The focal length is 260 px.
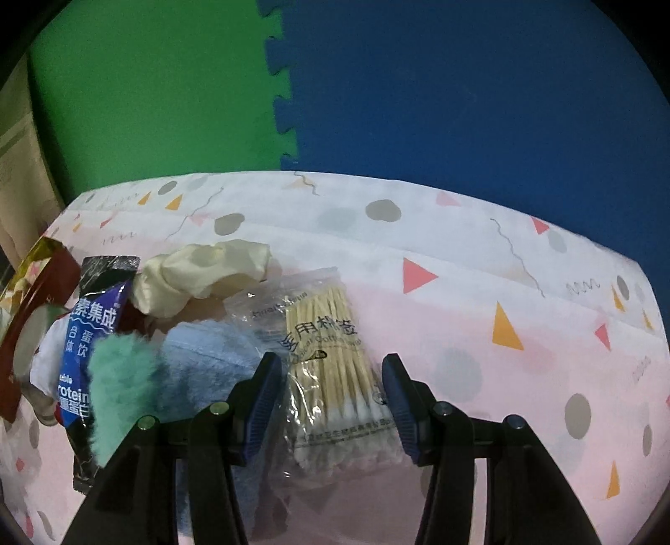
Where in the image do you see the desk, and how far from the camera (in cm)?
(460, 294), 16.0 cm

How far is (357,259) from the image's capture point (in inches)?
7.18

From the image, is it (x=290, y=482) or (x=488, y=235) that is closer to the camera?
(x=290, y=482)

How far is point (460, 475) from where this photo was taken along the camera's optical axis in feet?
0.149

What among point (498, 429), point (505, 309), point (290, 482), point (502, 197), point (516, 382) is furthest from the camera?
point (502, 197)

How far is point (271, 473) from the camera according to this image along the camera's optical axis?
9.6 cm

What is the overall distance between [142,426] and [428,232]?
21.8 cm

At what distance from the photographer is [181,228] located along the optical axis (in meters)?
0.224

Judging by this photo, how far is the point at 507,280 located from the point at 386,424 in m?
0.146

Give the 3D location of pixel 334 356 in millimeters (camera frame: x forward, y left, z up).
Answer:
(119, -2, -32)

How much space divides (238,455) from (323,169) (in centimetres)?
28.4

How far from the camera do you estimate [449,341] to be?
14.0cm

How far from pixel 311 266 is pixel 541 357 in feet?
0.576

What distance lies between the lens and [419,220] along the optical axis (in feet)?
0.672

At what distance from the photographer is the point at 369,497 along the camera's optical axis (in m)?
0.091

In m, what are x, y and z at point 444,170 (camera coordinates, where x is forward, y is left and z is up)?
(0.225, -0.116, 0.121)

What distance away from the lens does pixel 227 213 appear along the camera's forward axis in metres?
0.229

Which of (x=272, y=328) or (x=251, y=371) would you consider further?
(x=272, y=328)
